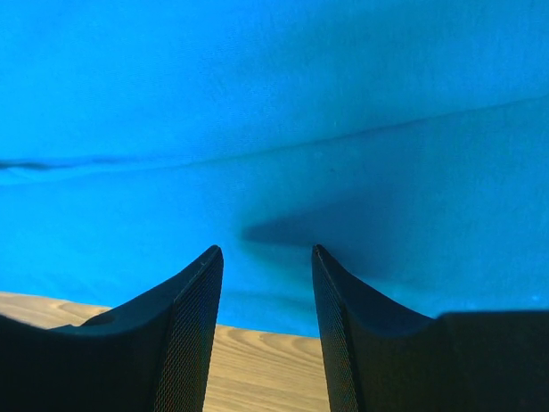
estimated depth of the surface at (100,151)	171 mm
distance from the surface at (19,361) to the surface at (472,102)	121 mm
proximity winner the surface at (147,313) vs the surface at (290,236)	the surface at (147,313)
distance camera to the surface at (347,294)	91 mm
